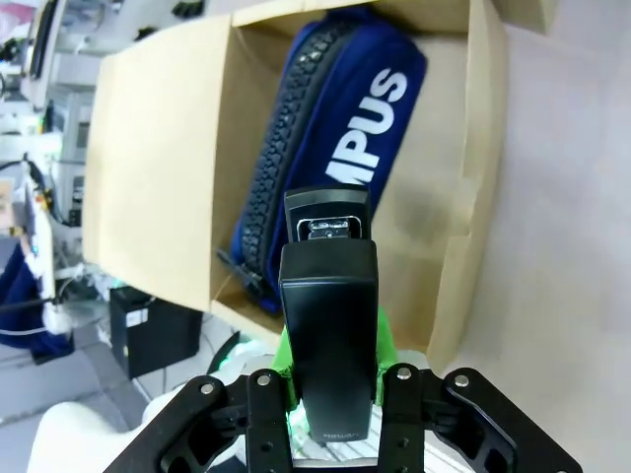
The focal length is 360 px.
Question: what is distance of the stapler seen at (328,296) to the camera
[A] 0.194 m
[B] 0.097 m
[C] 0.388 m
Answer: [B] 0.097 m

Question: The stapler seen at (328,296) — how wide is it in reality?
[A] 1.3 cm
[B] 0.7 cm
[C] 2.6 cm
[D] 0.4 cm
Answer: [C] 2.6 cm

